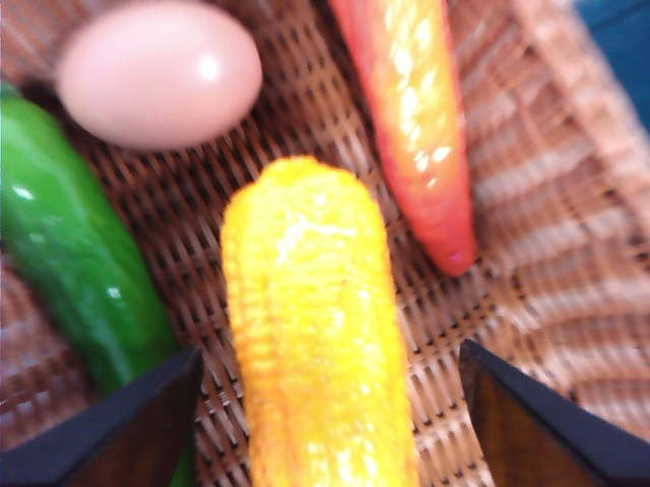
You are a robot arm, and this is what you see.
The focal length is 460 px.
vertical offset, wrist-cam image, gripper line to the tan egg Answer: Approximately 2.8 inches up.
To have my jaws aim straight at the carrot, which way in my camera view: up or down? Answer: The gripper should go up.
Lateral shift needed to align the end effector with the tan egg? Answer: It's 2.1 inches to the left.
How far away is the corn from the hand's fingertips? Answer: Something like 0.4 inches.
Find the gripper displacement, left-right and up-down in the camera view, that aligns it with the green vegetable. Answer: Just 3.1 inches to the left and 0.7 inches up.
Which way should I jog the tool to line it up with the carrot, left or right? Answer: I'd say right.
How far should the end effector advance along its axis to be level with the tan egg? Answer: About 1.6 inches, forward only.
